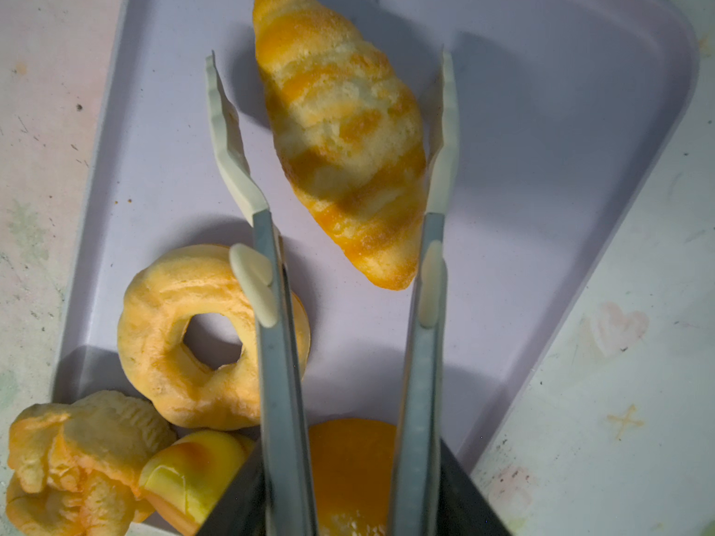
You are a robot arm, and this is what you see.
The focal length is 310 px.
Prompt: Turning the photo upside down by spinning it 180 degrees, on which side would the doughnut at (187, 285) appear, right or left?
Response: Right.

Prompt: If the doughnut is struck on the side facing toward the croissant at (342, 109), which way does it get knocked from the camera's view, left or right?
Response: Left.

